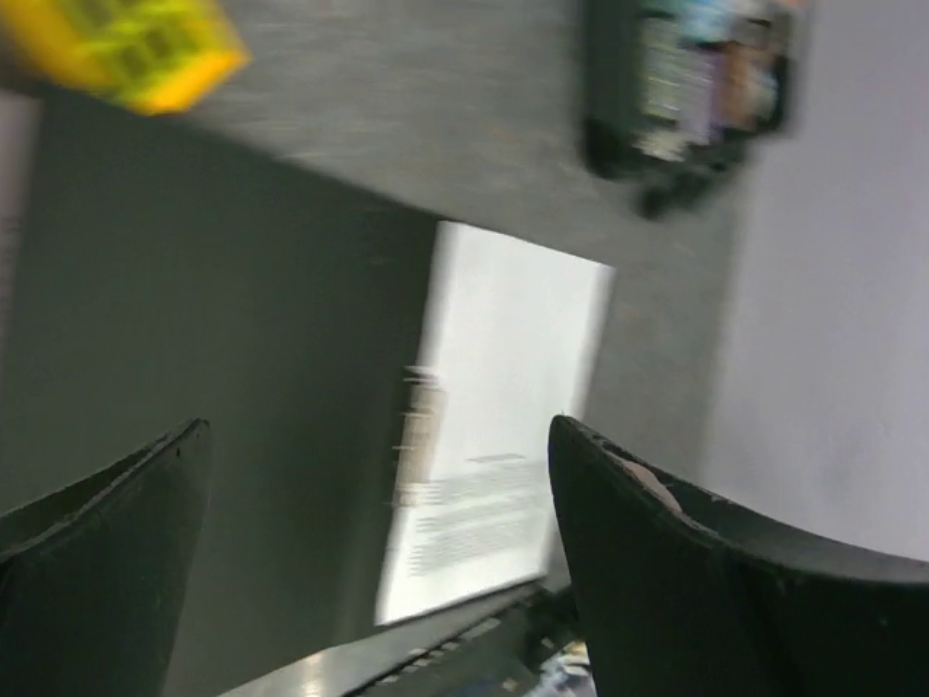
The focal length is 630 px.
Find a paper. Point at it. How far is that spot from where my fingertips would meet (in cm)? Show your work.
Where the fingertips would meet: at (377, 429), depth ≈ 14.9 cm
Paper: at (518, 294), depth ≈ 49.8 cm
Forward = object depth − fingertip depth = 49.8 − 14.9 = 34.9 cm
Right of the fingertips ≈ 10.7 cm
Down from the fingertips ≈ -6.4 cm
Straight-line distance = √(forward² + right² + down²) = √(34.9² + 10.7² + (-6.4)²) = 37.1 cm
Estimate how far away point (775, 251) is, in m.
0.753
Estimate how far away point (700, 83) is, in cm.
49.1
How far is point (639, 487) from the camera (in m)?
0.098
